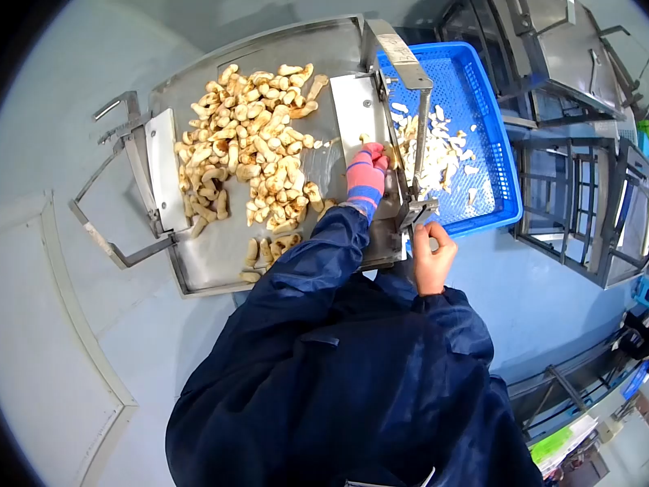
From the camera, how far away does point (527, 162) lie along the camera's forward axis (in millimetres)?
1003

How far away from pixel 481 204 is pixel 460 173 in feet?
0.409

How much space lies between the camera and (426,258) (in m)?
0.316

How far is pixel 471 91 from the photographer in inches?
23.48

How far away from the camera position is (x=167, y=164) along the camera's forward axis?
0.495 metres

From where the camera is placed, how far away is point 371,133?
0.455m

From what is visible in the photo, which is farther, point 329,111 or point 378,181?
point 329,111

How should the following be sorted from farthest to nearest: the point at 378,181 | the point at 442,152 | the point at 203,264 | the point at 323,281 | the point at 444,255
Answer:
1. the point at 442,152
2. the point at 203,264
3. the point at 378,181
4. the point at 323,281
5. the point at 444,255

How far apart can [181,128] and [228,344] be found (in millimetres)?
584

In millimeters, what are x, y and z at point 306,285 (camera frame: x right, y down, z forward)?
(-25, 57, 340)

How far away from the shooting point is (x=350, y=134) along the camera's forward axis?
46.3cm

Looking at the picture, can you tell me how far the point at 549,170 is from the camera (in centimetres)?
106.8

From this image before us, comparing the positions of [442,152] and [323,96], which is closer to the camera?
[323,96]

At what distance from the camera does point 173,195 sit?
515 mm

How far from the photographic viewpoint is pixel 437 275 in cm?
32.4

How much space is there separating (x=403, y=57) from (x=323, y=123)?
0.941ft

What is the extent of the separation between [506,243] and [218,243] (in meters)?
1.571

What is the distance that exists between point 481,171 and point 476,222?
0.170 meters

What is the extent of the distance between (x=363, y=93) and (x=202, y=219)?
0.442 m

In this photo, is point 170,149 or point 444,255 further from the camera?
point 170,149

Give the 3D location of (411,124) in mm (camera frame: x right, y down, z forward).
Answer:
(252, -363, 658)

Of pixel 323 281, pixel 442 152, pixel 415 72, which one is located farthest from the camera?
pixel 442 152

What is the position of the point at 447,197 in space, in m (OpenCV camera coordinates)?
(0.376, -0.149, 0.699)
